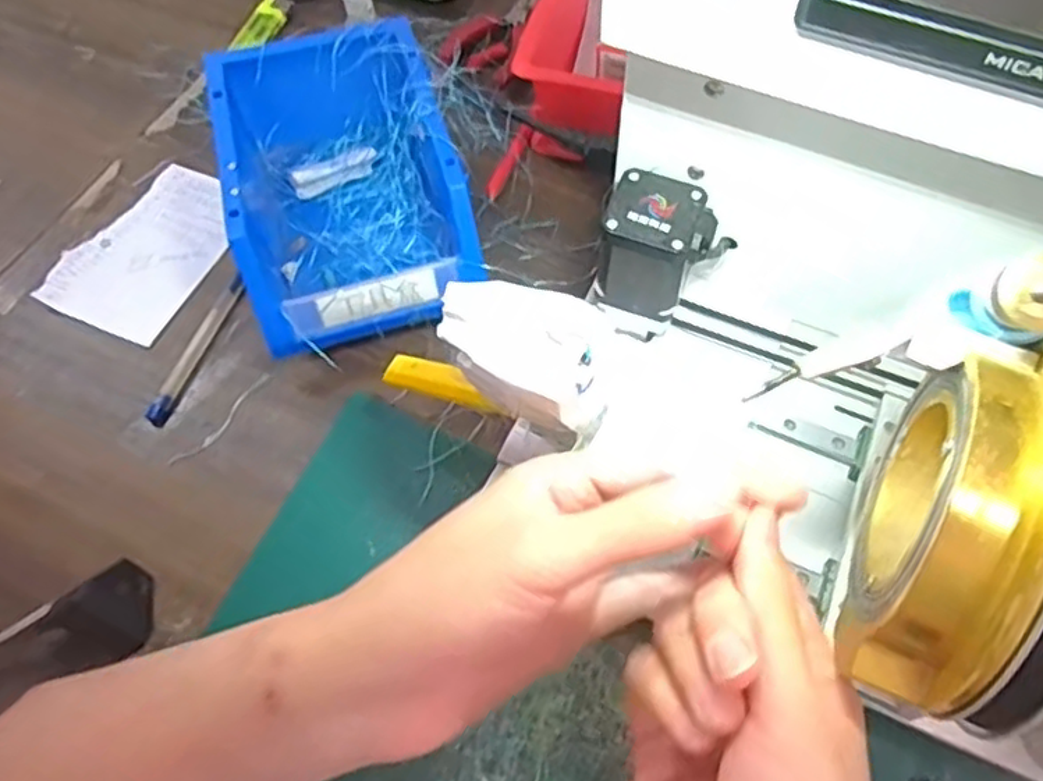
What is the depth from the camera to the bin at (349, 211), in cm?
46.1
